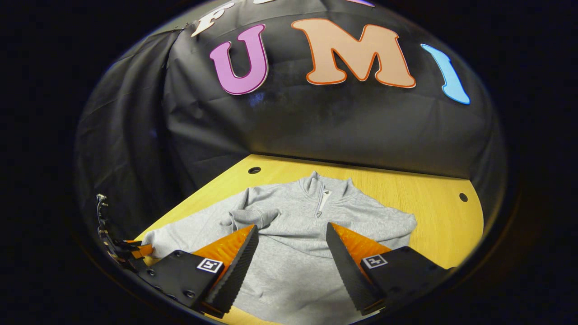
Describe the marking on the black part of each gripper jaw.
Each has a small square black-and-white marker on it.

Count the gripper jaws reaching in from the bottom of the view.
There are two gripper jaws.

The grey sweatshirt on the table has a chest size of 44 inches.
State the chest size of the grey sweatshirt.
44 inches

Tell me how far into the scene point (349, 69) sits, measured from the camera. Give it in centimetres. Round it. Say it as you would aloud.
thirty-two centimetres

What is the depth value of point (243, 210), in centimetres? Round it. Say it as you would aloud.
thirty centimetres

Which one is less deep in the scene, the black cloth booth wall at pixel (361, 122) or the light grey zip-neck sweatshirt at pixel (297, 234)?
the light grey zip-neck sweatshirt

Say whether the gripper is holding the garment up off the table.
No, the garment is lying on the table.

